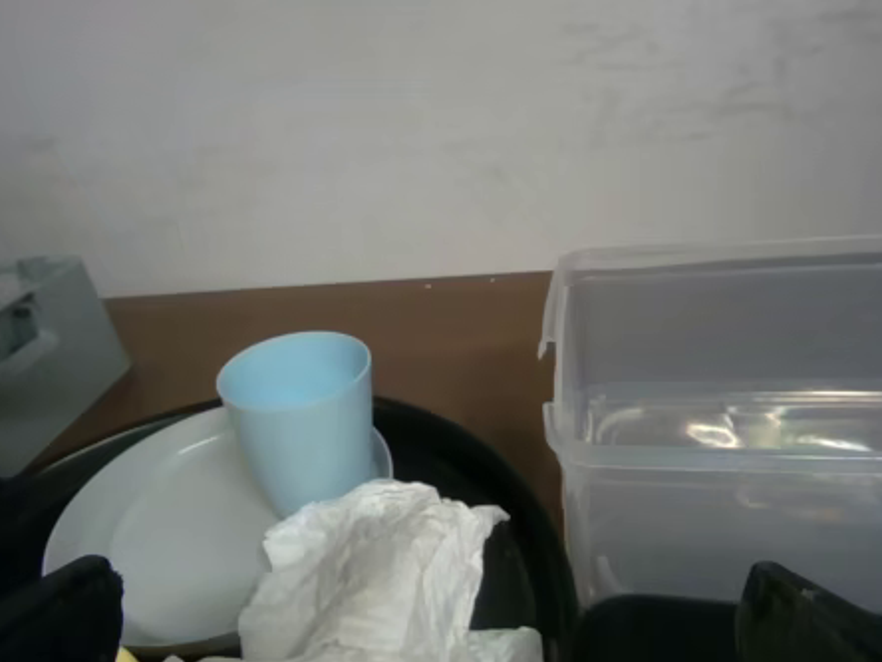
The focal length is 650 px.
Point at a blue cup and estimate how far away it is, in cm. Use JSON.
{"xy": [302, 412], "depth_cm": 29.0}
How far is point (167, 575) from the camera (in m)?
0.33
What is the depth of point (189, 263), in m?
0.68
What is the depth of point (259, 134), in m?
0.60
